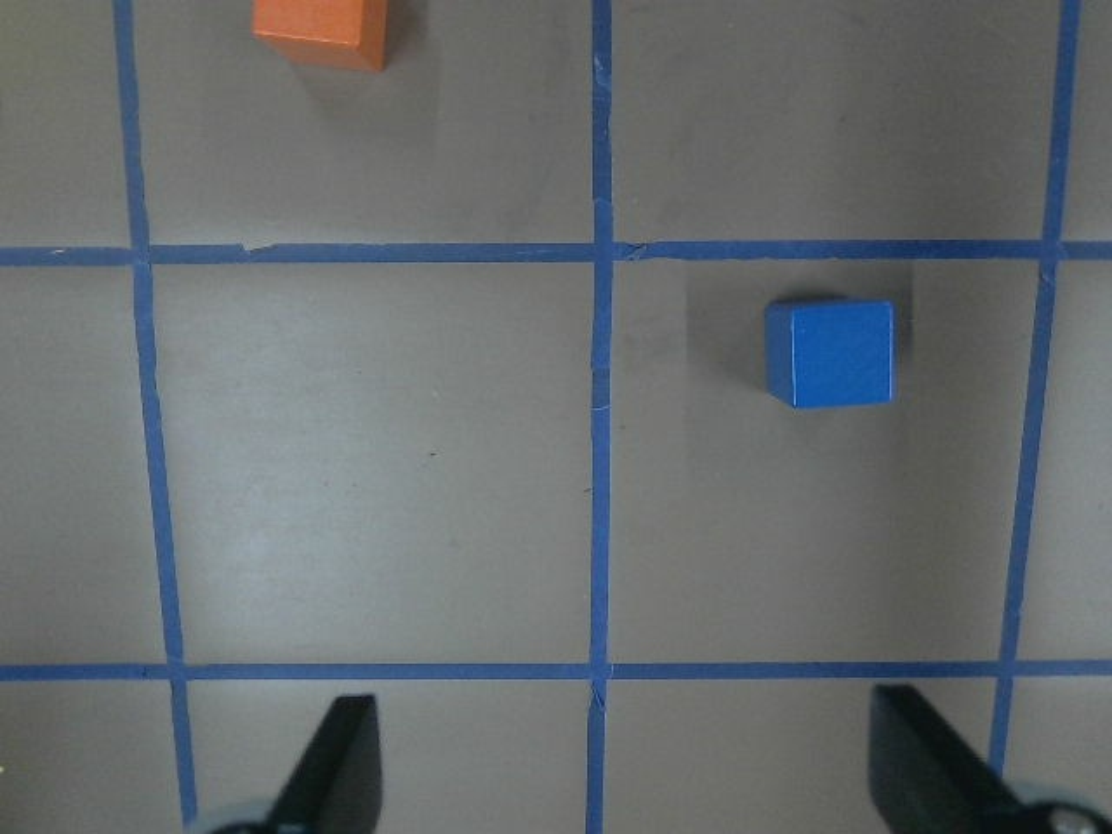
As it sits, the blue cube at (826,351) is 5.0 cm tall.
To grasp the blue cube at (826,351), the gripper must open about 6.3 cm.
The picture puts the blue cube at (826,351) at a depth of 38.7 cm.
